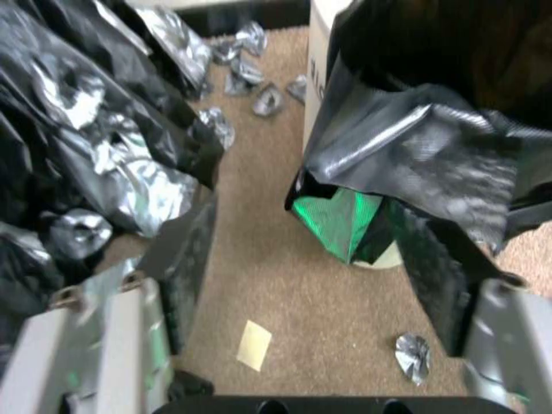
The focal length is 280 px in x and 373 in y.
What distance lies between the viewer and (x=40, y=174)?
0.289 meters

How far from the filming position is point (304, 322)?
0.378 meters

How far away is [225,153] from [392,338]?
12.63 inches

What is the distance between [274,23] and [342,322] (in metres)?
0.431

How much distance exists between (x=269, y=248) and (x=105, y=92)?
24.7cm

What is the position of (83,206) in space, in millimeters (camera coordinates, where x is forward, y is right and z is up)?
(341, -234, 1)

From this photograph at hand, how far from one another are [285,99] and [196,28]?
0.200m

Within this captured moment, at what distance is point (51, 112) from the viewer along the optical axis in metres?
0.270

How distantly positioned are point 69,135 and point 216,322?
0.760ft

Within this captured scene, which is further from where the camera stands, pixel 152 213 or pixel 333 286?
pixel 333 286

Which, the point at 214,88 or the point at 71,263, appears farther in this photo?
the point at 214,88

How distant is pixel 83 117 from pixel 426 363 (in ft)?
1.495

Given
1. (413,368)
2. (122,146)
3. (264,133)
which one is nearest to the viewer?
(122,146)

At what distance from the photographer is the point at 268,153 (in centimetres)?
46.4

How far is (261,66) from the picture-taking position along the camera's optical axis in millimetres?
524

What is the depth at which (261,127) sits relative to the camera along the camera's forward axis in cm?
48.0

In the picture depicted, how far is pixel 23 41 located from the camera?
260 millimetres

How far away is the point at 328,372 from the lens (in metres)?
0.359

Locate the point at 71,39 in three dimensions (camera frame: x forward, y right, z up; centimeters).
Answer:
(33.9, -24.8, 15.4)

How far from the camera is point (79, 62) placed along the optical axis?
281 mm

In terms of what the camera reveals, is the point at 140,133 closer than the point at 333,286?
Yes

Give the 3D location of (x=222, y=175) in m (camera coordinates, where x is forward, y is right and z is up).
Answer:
(0.447, -0.085, 0.039)

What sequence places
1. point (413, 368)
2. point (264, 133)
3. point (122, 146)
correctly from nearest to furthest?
point (122, 146) → point (413, 368) → point (264, 133)
